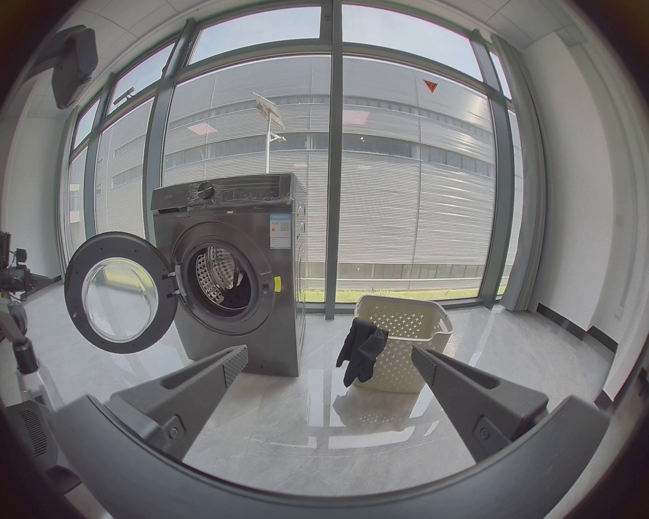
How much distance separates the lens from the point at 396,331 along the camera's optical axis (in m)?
0.789

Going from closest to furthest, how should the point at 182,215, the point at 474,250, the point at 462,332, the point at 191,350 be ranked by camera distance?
the point at 182,215, the point at 191,350, the point at 462,332, the point at 474,250

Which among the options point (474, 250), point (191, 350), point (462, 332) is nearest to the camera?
point (191, 350)

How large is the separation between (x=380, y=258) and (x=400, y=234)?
8.84 inches

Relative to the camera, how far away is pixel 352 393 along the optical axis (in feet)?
2.078

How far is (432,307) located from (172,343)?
1.439 m

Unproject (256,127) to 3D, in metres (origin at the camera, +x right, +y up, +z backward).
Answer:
(-0.482, 0.928, -1.010)

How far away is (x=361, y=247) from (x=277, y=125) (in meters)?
1.042

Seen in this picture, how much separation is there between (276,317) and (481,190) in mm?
1750

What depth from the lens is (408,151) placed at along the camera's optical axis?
104.0cm

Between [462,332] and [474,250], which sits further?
[474,250]

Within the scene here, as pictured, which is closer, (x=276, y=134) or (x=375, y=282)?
(x=276, y=134)

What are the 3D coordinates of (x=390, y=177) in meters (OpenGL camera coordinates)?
(0.442, 0.555, -1.089)

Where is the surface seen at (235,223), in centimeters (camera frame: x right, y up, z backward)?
(-29.3, 11.4, -52.8)

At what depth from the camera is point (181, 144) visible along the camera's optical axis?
1.018m

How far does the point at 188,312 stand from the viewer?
61.6 centimetres

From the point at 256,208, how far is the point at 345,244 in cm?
77.9

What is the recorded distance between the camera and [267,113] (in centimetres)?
97.1

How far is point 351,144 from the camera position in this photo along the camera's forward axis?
39.97 inches

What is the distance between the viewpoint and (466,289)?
1.345m

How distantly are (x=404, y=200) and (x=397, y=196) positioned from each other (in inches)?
2.49

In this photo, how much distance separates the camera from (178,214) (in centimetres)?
51.2

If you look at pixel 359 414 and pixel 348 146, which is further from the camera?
pixel 348 146
